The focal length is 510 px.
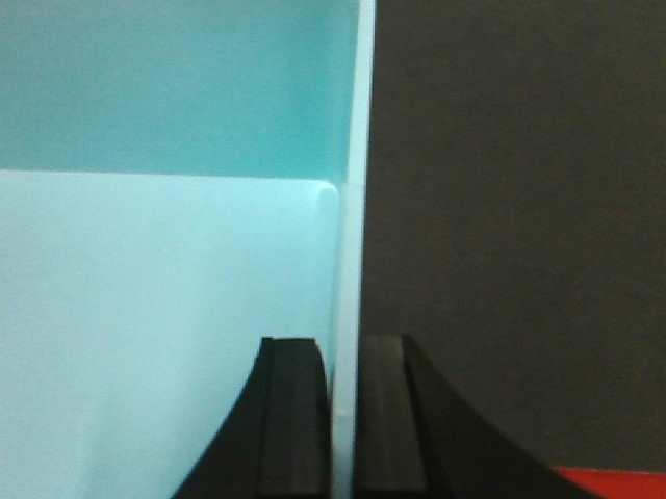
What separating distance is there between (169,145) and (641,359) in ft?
1.300

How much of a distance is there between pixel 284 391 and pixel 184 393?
12.9 cm

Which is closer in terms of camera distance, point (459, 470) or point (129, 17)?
point (459, 470)

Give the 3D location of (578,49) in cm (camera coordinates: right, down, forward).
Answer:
(28.5, -21.5, 61.9)

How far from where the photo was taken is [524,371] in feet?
1.365

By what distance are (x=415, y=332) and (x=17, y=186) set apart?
1.623ft

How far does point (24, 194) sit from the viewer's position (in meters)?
0.236

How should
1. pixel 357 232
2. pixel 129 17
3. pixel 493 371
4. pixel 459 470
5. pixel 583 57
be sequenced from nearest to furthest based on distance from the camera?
1. pixel 459 470
2. pixel 357 232
3. pixel 129 17
4. pixel 493 371
5. pixel 583 57

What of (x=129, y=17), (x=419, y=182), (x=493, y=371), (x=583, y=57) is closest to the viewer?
(x=129, y=17)

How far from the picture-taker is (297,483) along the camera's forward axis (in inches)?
2.78

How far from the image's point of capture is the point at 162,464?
0.665 ft

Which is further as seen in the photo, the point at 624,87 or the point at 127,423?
the point at 624,87

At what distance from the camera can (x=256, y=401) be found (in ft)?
0.297

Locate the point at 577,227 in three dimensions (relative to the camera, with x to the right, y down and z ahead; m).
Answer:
(0.228, -0.004, 0.495)

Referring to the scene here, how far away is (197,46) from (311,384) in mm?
153

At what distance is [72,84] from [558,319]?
1.284 ft

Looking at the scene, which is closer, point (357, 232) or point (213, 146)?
point (357, 232)

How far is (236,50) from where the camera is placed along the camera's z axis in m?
0.200

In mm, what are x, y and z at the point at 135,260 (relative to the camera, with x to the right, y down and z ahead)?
(-84, 12, 219)

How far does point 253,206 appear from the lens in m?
0.234

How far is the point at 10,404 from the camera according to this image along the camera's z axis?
20.0 centimetres

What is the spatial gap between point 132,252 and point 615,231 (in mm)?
454

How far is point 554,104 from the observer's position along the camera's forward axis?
583mm
